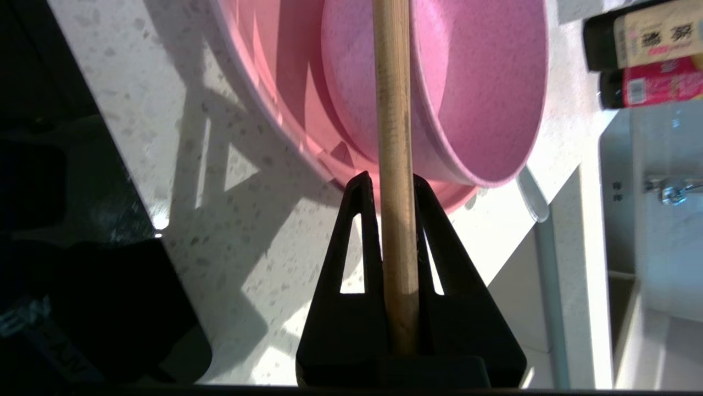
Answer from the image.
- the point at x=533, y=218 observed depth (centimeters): 31.6
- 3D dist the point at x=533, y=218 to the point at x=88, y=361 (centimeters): 32.2
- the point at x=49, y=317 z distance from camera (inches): 3.4
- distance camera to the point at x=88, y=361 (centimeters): 9.2
